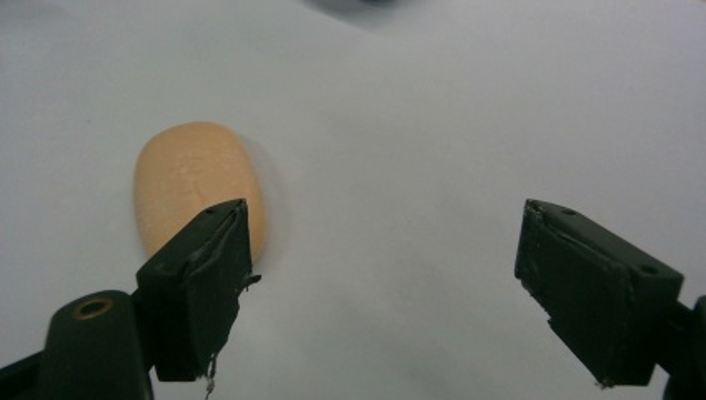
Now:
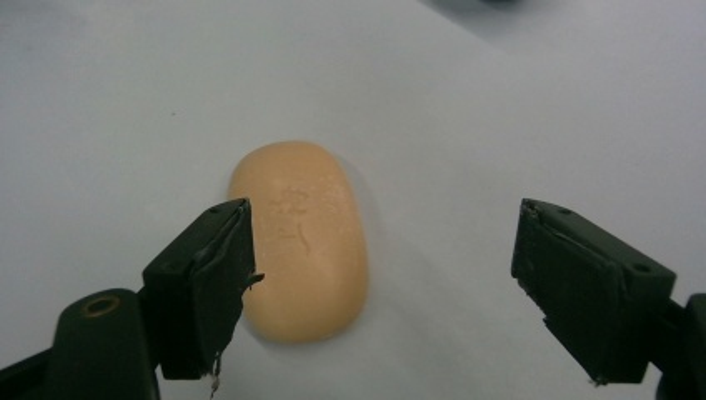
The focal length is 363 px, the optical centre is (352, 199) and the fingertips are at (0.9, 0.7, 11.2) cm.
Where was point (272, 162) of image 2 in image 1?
[177, 142]
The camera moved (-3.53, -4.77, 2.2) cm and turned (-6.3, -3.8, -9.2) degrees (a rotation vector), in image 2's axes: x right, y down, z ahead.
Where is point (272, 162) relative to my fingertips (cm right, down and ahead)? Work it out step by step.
Same point in image 1: (177, 142)
Lens distortion: small
Corrected for the turn = (177, 142) rotated by (6.3, 3.8, 9.2) degrees = (216, 77)
Disparity in y = 77 − 162 = -85 px
Pixels from centre = 77 − 199 = -122 px
Depth = (focal length × move down − pixels from centre × move ahead) ÷ disparity = (363 × (-4.77) − (-122) × 2.2) ÷ (-85) = (-1731.51 − (-268.4)) ÷ (-85) = -1463.11 ÷ (-85) = 17.2 cm
Right of the camera = (x − centre x) × depth ÷ focal length = (272 − 352) × 17.2 ÷ 363 = -3.8 cm
Down from the camera = (y − centre y) × depth ÷ focal length = (162 − 199) × 17.2 ÷ 363 = -1.8 cm
Offset = (right, down, depth) − fingertips = (-3.8, -1.8, 17.2) − (0.9, 0.7, 11.2) = (-4.7, -2.5, 6.0) cm
Would the fingertips close on that exact spot? no
